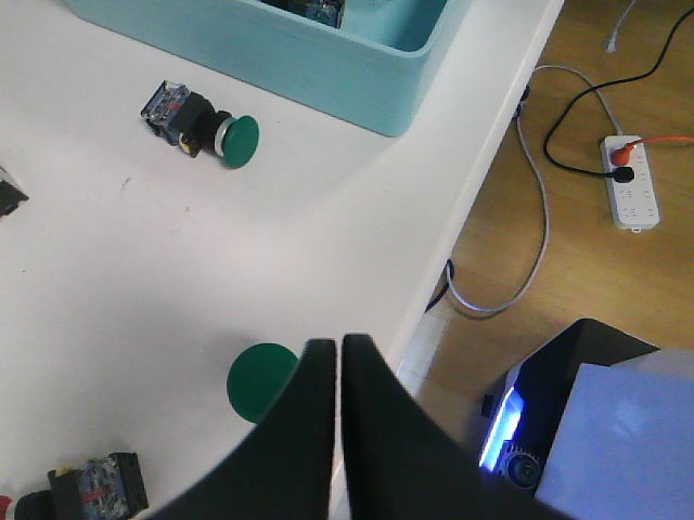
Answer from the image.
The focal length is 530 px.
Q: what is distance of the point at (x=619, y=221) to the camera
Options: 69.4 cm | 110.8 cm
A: 110.8 cm
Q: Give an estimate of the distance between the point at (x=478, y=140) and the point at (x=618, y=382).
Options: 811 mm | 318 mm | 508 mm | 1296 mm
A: 508 mm
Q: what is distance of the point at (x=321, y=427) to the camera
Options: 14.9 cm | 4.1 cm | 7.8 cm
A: 7.8 cm
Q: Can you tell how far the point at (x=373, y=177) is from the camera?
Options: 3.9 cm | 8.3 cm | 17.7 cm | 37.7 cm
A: 37.7 cm
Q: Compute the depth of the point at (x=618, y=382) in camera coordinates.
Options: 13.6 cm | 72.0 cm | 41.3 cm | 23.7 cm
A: 72.0 cm
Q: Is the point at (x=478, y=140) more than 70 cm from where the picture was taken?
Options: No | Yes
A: No
